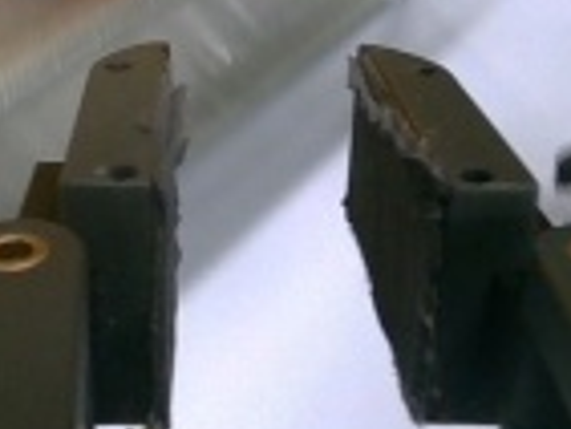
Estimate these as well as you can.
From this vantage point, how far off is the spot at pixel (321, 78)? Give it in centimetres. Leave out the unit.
43.5
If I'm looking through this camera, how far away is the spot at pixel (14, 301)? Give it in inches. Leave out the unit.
2.6
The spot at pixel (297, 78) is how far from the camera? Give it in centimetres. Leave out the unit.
42.8
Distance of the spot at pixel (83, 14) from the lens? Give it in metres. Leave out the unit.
0.200
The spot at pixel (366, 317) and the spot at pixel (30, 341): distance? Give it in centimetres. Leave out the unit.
33.5
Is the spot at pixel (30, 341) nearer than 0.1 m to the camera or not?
yep
